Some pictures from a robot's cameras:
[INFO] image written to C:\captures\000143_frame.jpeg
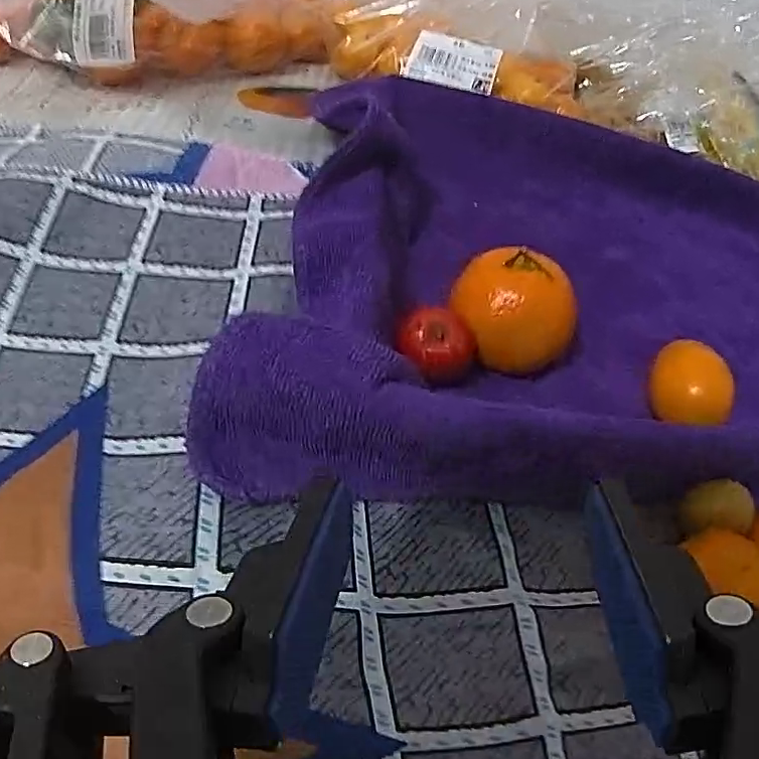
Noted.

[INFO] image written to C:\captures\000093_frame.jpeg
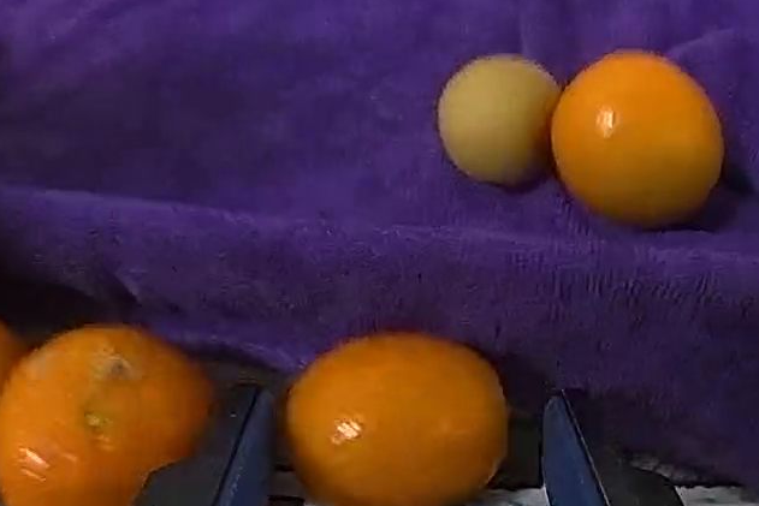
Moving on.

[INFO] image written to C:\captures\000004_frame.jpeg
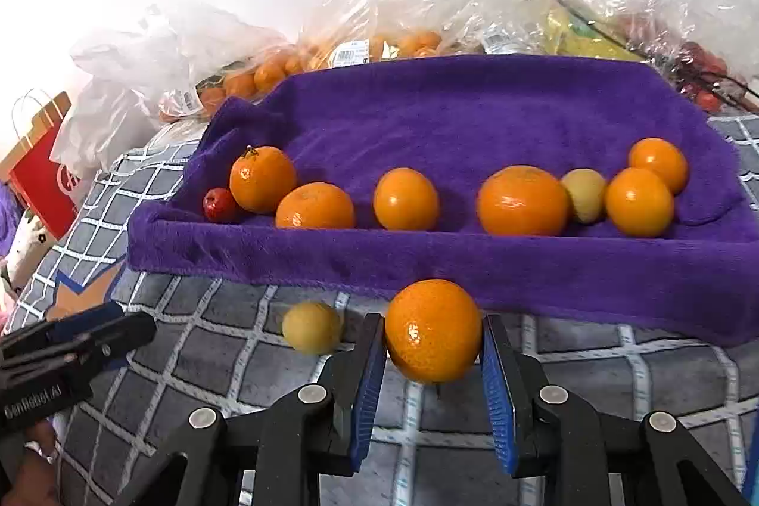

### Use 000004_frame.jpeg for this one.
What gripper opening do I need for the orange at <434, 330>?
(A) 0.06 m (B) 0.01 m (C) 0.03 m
(C) 0.03 m

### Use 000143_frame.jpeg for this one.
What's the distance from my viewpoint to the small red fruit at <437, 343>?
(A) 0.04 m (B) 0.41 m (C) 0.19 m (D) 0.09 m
(C) 0.19 m

